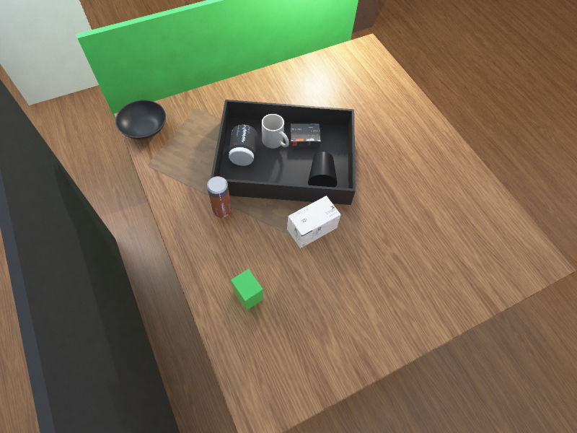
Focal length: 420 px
Query: Report the depth value at the jar located at (242, 145). In m, please. Use a full sentence.
Result: The camera's distance to the jar located at (242, 145) comes out to 1.22 meters.
Query: Tell me the distance from the viewpoint to the mug located at (273, 136). In m, please. Use a full sentence.
Result: The mug located at (273, 136) lies at roughly 1.26 meters from the camera.
Query: Distance from the jar located at (242, 145) to the can located at (219, 196)? In m, please. Use a full sentence.
Result: The Euclidean distance from the can located at (219, 196) to the jar located at (242, 145) measures 0.20 meters.
Query: From the camera, how far is the can located at (219, 196)? In m, please. Use a full sentence.
Result: From the lens, the can located at (219, 196) is about 1.09 meters away.
Query: Say the depth of the spot at pixel (270, 135). In m, please. Use a full sentence.
Result: By my estimate, the spot at pixel (270, 135) is 1.26 meters from the camera.
Query: So how far away from us is the cup located at (322, 168) in this picture? In m, please. Use a full sentence.
Result: The cup located at (322, 168) appears at a camera distance of 1.19 meters.
Query: Along the viewing direction, how far away is the spot at pixel (269, 173)? In m, please. Use a full sentence.
Result: The spot at pixel (269, 173) sits 1.27 meters from the camera.
Query: Tell me: the spot at pixel (73, 151) or the spot at pixel (151, 162), which is nearer the camera? Use a full sentence.
Result: Comparing the spot at pixel (73, 151) and the spot at pixel (151, 162), the smaller distance from the camera belongs to the spot at pixel (151, 162).
